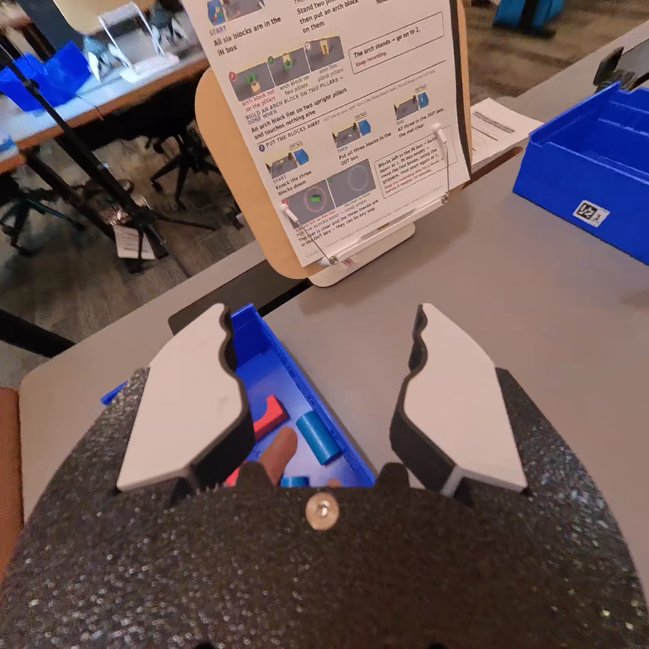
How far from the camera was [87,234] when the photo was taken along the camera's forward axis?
6.353 ft

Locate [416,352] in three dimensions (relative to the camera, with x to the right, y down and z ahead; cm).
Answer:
(3.3, 1.0, 9.8)

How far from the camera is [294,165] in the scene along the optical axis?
0.319 metres

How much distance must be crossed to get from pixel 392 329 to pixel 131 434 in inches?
15.36

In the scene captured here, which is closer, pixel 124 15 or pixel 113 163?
pixel 124 15

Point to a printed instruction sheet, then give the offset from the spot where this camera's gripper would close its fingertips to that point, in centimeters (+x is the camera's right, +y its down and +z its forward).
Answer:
(333, 133), offset (1.1, -21.5, 17.9)

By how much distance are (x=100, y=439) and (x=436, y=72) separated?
47.3cm

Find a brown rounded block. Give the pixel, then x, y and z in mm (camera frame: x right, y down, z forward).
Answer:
(281,453), at (-44, 131, 278)

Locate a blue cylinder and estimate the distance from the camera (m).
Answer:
(318, 437), 0.335 m

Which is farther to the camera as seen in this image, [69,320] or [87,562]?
[69,320]

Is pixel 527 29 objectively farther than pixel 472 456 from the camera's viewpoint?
Yes

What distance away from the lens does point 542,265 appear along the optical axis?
1.429ft

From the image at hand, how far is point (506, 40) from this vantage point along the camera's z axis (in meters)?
2.336

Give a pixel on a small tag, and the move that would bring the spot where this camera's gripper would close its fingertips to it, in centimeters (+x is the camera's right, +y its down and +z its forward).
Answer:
(591,213), offset (42.1, -16.4, 28.6)

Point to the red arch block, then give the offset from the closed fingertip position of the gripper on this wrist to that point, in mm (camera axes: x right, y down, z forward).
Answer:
(272, 416), offset (-68, 131, 211)

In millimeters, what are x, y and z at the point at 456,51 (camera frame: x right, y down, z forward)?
(163, -337, 335)

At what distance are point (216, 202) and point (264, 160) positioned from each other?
183.2cm

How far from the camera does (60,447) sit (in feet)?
1.356

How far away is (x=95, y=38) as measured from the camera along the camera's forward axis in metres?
1.096

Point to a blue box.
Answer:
(298, 379)

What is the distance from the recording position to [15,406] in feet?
1.506

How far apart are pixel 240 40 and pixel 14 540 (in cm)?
64.6

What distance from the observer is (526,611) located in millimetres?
38
